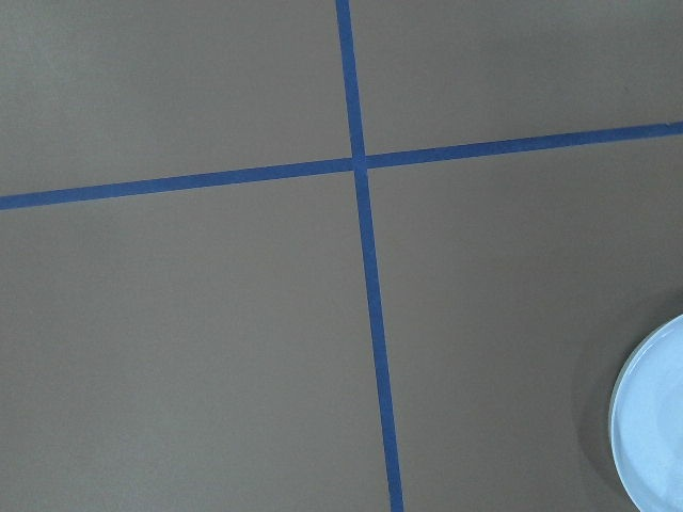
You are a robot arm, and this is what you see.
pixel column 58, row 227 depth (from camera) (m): 0.376
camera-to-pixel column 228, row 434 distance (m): 0.380
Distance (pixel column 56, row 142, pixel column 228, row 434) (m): 0.258
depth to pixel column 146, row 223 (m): 0.376
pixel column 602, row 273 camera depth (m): 0.376
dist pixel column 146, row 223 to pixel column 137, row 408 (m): 0.142
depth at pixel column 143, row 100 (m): 0.373
